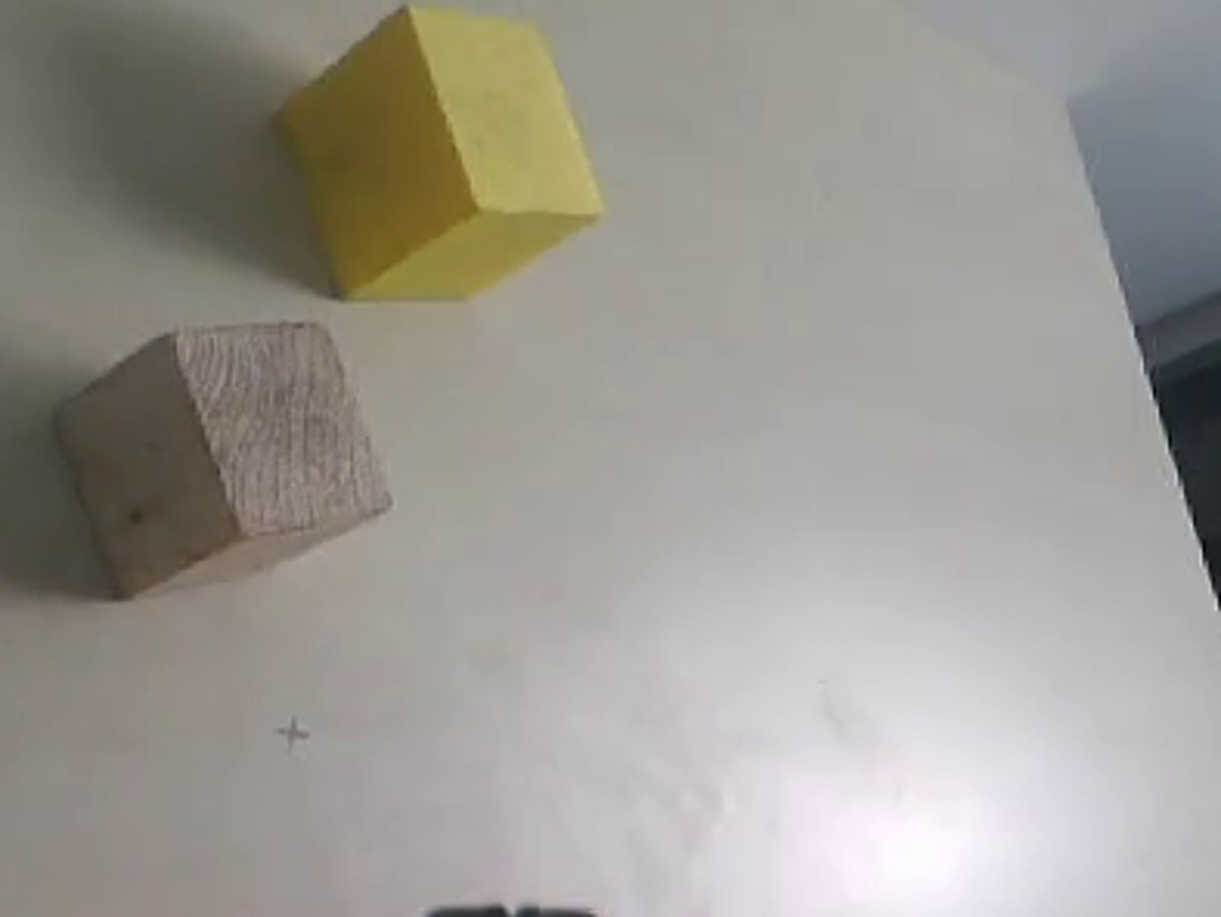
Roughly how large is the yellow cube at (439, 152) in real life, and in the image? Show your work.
Physical size ~ 8.4 cm
Opposite edges: (391, 16), (486, 285)
Size in the image = sqrt((486 - 391)**2 + (285 - 16)**2) = 285 px
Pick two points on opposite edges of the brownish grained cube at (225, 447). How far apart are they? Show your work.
Physical size ~ 6.7 cm
Opposite edges: (82, 500), (352, 401)
Size in the image = sqrt((352 - 82)**2 + (500 - 401)**2) = 288 px
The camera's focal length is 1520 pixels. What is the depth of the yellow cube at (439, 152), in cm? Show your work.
Distance = focal length * physical size / size in the image = 1520 * 8.4 / 285 = 44.8 cm
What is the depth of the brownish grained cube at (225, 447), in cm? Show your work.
Distance = focal length * physical size / size in the image = 1520 * 6.7 / 288 = 35.4 cm
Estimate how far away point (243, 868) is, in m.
0.366
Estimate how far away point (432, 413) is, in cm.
46.2
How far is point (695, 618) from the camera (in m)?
0.529
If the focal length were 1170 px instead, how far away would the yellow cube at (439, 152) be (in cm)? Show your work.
Distance = focal length * physical size / size in the image = 1170 * 8.4 / 285 = 34.5 cm
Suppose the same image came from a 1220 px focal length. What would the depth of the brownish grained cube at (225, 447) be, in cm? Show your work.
Distance = focal length * physical size / size in the image = 1220 * 6.7 / 288 = 28.4 cm
